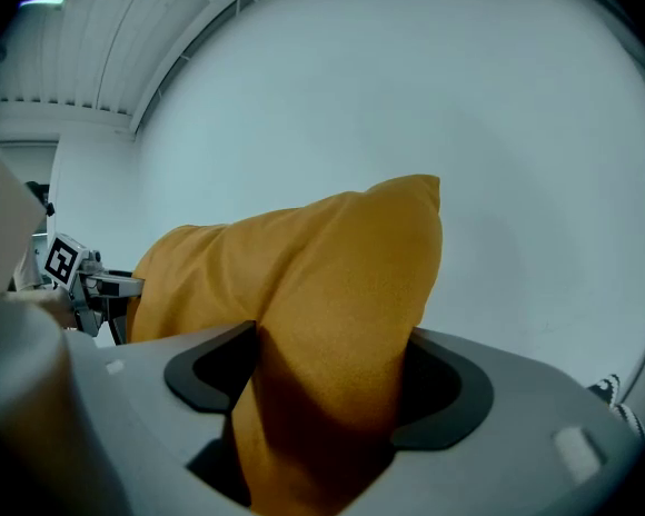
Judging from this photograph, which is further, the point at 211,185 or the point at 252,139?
the point at 211,185

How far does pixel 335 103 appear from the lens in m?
0.29

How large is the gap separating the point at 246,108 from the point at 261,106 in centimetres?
7.8

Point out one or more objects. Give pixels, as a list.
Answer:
- plain white wall (524,136)

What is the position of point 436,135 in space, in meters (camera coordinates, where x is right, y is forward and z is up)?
(0.210, 0.229, 0.223)

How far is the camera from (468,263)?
24.2cm

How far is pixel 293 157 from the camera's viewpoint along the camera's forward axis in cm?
35.7

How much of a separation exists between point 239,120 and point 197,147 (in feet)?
0.96

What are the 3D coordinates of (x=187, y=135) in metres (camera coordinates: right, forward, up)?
(-0.676, 0.578, 0.604)

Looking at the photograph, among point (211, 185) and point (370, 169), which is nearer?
point (370, 169)

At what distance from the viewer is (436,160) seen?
23.9cm

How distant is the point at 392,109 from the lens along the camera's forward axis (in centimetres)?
25.1

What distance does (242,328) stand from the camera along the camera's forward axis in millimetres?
67

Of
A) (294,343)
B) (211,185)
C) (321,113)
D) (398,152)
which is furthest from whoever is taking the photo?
(211,185)

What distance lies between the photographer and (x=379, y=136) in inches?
10.73

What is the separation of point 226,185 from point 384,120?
480 mm

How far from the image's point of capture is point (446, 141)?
224mm

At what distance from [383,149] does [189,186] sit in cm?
76.1
